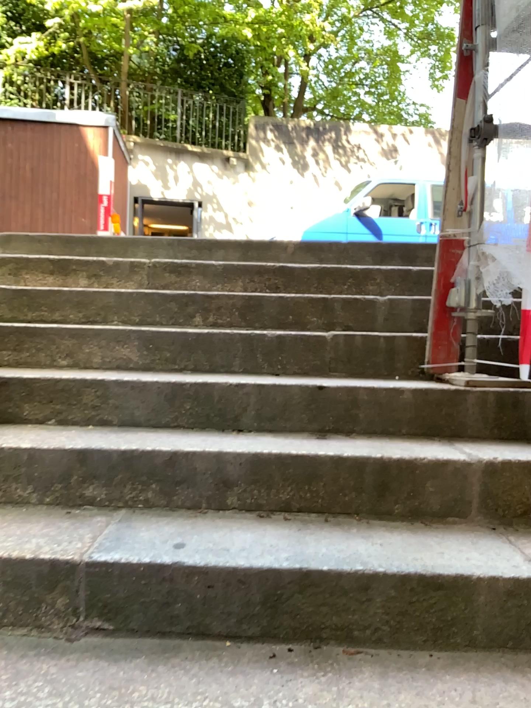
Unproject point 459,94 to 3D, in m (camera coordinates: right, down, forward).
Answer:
(0.68, -0.92, 2.11)

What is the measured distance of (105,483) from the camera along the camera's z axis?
1.65 m

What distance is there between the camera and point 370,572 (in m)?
1.30

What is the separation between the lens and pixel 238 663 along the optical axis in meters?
1.22

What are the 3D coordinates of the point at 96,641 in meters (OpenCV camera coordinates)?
(-0.37, 0.63, 1.28)

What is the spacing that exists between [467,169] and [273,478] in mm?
1298

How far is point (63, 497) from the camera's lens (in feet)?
5.40

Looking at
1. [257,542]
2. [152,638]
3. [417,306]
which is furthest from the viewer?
[417,306]

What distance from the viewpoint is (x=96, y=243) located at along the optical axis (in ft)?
9.57

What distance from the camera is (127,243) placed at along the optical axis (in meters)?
2.95

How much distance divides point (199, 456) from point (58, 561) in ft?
1.53

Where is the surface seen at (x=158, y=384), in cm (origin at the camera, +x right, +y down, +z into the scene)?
(-37, 11, 199)

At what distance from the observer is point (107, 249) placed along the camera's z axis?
2.90m

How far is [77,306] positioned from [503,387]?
175 centimetres

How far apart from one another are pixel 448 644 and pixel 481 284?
118 cm

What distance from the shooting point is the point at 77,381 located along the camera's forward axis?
199cm

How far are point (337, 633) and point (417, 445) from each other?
2.16 feet

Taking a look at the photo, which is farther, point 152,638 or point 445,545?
point 445,545

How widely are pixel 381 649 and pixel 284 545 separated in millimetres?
307

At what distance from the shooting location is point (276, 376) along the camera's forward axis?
7.38ft

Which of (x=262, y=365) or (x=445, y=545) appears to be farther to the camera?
(x=262, y=365)

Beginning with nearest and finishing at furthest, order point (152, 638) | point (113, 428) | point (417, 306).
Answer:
point (152, 638) < point (113, 428) < point (417, 306)
